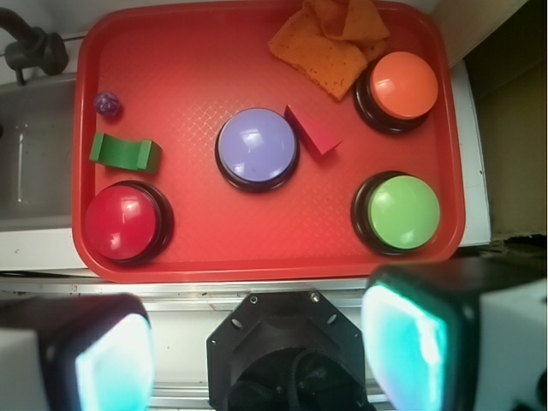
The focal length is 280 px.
The distance between the lens and the purple ball is 11.0in.
The span of the purple ball from edge to edge is 1.0in.
